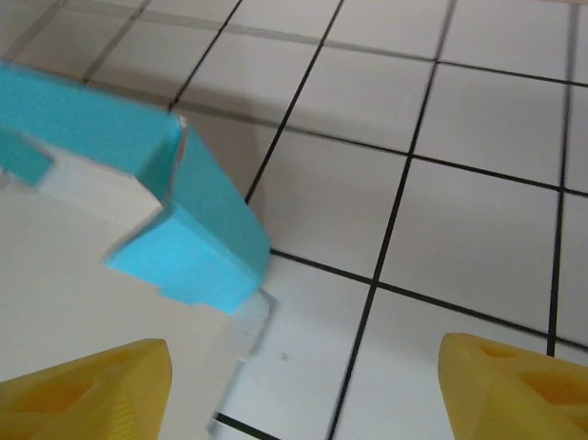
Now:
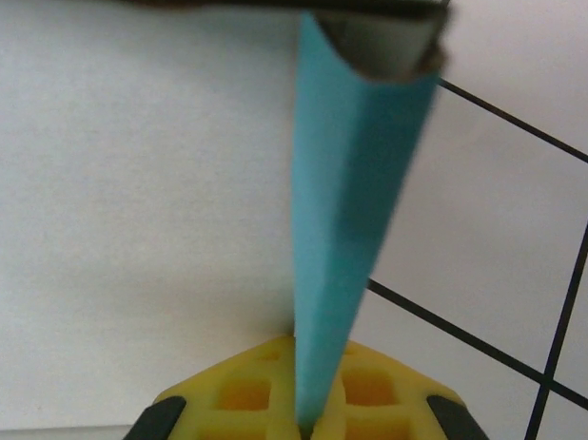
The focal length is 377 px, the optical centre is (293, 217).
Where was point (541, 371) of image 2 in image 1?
[407, 151]
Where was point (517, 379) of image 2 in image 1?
[393, 157]
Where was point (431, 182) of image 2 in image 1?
[338, 87]
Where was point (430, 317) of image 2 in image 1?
[344, 140]
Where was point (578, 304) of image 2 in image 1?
[425, 121]
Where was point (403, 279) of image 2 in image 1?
[328, 128]
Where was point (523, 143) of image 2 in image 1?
[386, 61]
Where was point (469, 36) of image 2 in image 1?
[351, 23]
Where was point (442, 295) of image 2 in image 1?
[349, 130]
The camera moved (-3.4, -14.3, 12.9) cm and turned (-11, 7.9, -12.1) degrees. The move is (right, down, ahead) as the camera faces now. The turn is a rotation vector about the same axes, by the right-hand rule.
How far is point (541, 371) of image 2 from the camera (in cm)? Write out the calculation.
Same point in image 1: (407, 151)
Lens distortion: small
With the camera's turn undone = (407, 151) rotated by (11, -7.9, 12.1) degrees = (375, 98)
Shift in y = 98 - 371 = -273 px
Pixels from centre = 98 - 217 = -119 px
Depth = (focal length × move down - pixels from centre × move ahead) / shift = (377 × (-14.3) - (-119) × 12.9) / (-273) = (-5391.1 - (-1535.1)) / (-273) = -3856 / (-273) = 14.1 cm
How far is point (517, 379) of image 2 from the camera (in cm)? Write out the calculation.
Same point in image 1: (393, 157)
Lens distortion: small
With the camera's turn undone = (393, 157) rotated by (11, -7.9, 12.1) degrees = (361, 101)
Shift in y = 101 - 379 = -278 px
Pixels from centre = 101 - 217 = -116 px
Depth = (focal length × move down - pixels from centre × move ahead) / shift = (377 × (-14.3) - (-116) × 12.9) / (-278) = (-5391.1 - (-1496.4)) / (-278) = -3894.7 / (-278) = 14.0 cm
